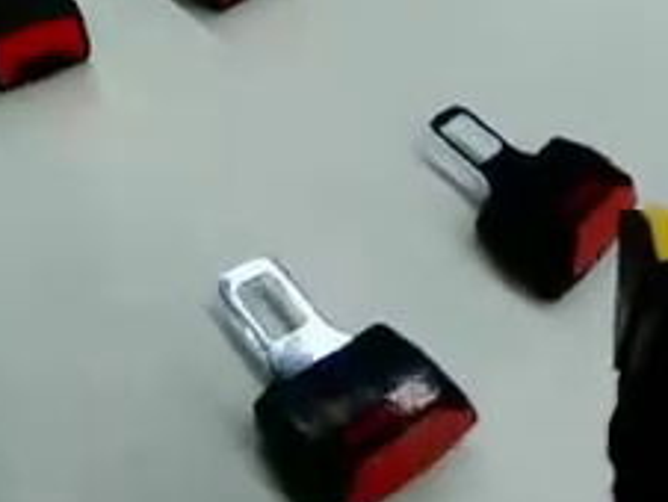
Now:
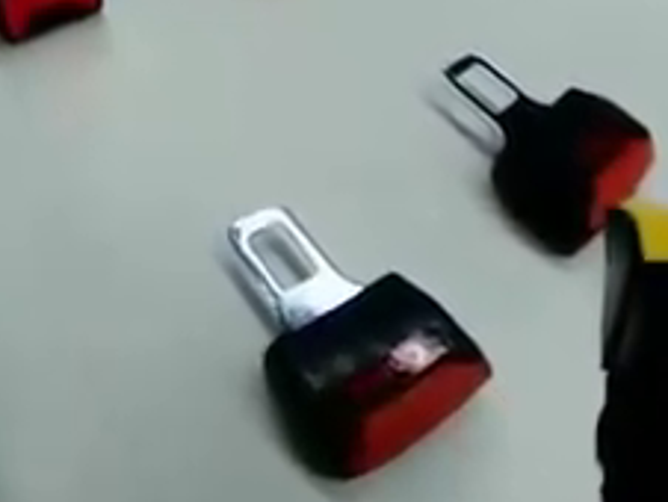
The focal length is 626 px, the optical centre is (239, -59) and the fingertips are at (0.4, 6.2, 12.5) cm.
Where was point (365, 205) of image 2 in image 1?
[352, 254]
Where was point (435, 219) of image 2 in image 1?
[422, 270]
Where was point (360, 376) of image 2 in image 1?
[353, 421]
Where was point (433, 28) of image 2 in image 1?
[417, 77]
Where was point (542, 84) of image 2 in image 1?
[525, 133]
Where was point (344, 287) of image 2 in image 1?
[333, 337]
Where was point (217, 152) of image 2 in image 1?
[205, 200]
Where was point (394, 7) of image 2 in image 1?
[379, 56]
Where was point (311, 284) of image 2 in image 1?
[301, 334]
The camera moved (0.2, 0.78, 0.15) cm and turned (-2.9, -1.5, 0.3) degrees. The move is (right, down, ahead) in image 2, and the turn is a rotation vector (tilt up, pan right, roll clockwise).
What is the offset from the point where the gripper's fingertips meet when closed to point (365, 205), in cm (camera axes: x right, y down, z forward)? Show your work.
In image 1: (352, 254)
Lens distortion: too large to triangulate
Estimated depth ≈ 19.1 cm
Right of the camera ≈ 4.1 cm
Down from the camera ≈ 8.7 cm
Offset = (right, down, depth) − fingertips = (4.1, 8.7, 19.1) − (0.4, 6.2, 12.5) = (3.7, 2.5, 6.6) cm
Between the fingers? no
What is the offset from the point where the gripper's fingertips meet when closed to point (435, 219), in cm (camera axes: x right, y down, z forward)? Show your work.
In image 1: (422, 270)
Lens distortion: too large to triangulate
Estimated depth ≈ 18.5 cm
Right of the camera ≈ 6.5 cm
Down from the camera ≈ 9.2 cm
Offset = (right, down, depth) − fingertips = (6.5, 9.2, 18.5) − (0.4, 6.2, 12.5) = (6.1, 3.0, 6.0) cm
Between the fingers? no
